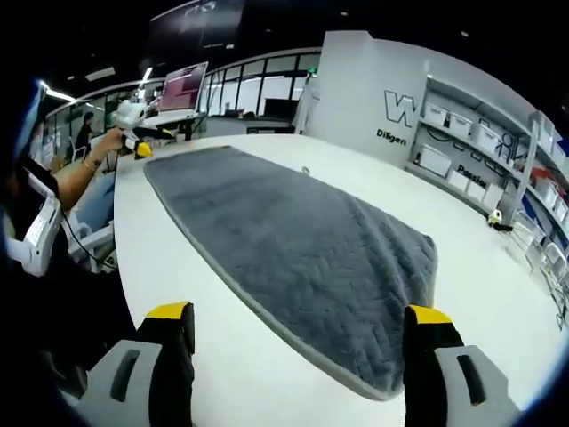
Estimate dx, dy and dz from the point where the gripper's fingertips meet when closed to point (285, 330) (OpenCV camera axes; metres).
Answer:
(-0.019, 0.039, 0.016)

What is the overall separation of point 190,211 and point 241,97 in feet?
17.85

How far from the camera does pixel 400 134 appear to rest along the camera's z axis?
2.12 meters

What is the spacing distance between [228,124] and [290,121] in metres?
0.97

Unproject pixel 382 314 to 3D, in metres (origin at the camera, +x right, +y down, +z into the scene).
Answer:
(0.092, 0.097, 0.164)

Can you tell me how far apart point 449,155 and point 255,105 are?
4378 millimetres

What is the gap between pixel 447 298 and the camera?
0.19m

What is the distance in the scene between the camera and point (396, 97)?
192.5cm

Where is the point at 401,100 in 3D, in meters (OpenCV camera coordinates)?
(1.493, -1.698, 1.899)

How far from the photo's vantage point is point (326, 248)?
0.801 ft

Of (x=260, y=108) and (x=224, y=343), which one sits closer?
(x=224, y=343)

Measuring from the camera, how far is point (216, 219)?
0.856 ft

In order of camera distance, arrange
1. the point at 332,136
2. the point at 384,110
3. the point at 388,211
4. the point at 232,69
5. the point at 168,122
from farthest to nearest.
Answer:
the point at 232,69 → the point at 332,136 → the point at 384,110 → the point at 168,122 → the point at 388,211

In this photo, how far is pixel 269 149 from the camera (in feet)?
2.31

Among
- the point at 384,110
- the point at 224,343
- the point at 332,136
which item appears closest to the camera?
the point at 224,343

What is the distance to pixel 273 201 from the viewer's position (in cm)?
32.9

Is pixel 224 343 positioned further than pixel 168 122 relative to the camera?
No

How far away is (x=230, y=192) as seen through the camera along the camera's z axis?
33.6cm

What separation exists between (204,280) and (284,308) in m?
0.09

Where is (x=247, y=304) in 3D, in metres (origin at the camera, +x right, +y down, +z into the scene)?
(-0.044, 0.077, 0.160)

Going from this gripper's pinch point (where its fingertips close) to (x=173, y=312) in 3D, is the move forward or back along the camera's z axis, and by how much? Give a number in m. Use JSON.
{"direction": "back", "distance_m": 0.047}

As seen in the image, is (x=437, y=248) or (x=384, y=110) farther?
(x=384, y=110)

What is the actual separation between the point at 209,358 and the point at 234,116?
284.5 cm

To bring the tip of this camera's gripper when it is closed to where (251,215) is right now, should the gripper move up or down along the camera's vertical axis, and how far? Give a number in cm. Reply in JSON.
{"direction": "up", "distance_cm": 6.5}

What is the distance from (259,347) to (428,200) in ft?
2.30

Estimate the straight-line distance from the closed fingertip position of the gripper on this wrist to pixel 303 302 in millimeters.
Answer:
49

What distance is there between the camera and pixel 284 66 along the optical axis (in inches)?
125.84
